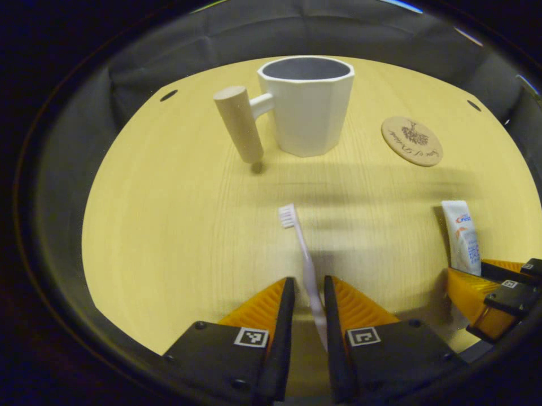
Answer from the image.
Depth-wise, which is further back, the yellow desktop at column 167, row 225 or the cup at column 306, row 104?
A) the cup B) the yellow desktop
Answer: B) the yellow desktop
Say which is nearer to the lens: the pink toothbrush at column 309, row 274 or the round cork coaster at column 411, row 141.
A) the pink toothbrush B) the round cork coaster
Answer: A) the pink toothbrush
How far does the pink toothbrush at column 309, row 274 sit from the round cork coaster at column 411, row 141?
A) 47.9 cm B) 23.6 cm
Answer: B) 23.6 cm
